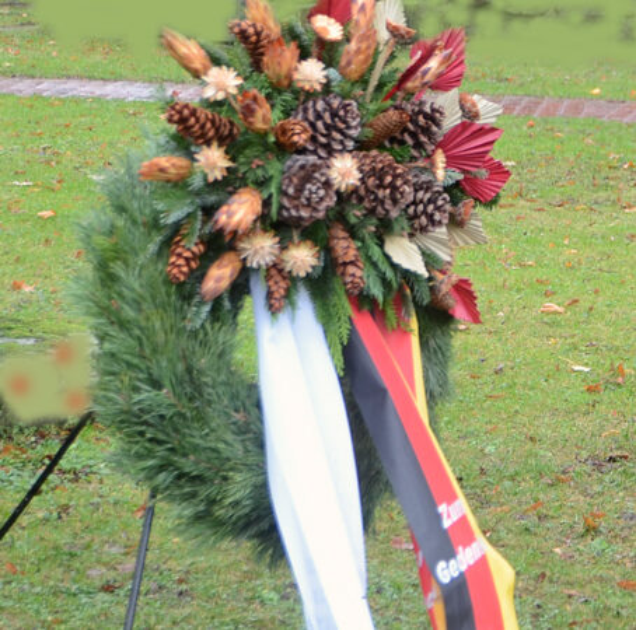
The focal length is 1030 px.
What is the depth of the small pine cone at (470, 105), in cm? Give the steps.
Opposite edges: (464, 92), (473, 121)
Actual size ≈ 9.0 cm
Apparent size = √((473 − 464)² + (121 − 92)²) = 30 px
Depth = focal length × actual size ÷ apparent size = 1030 × 9.0 ÷ 30 = 309.0 cm
